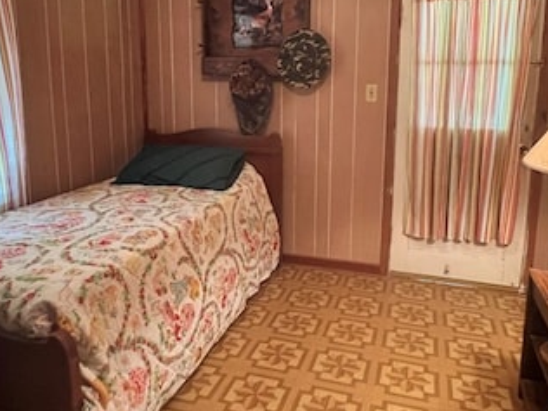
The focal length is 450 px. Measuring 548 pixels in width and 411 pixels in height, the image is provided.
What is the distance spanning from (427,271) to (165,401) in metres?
1.85

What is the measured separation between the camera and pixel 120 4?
2.91 metres

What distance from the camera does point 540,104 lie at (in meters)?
2.52

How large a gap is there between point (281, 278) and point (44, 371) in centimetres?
187

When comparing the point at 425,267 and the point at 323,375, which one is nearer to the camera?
the point at 323,375

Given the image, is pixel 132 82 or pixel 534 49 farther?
pixel 132 82

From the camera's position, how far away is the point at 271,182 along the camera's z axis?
305cm

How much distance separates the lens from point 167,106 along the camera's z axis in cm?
327

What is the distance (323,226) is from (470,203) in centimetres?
96

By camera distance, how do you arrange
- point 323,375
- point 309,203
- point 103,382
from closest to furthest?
point 103,382 < point 323,375 < point 309,203

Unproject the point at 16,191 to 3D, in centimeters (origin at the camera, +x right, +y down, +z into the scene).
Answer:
(-129, -9, 229)

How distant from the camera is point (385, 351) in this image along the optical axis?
227cm

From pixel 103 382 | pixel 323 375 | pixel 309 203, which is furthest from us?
pixel 309 203

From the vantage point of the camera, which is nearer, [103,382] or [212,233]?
[103,382]

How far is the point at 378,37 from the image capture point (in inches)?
106

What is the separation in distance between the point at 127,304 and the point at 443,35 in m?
2.25

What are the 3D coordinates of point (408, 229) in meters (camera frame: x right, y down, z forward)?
(0.88, 0.14, 2.94)

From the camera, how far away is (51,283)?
55.3 inches

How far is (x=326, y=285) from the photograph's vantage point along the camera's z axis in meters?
2.96

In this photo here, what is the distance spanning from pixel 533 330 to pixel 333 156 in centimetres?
154

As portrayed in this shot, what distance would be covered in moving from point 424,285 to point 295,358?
1149 millimetres

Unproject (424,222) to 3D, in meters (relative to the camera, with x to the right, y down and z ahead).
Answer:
(0.96, 0.09, 2.89)

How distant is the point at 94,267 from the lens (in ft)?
4.99
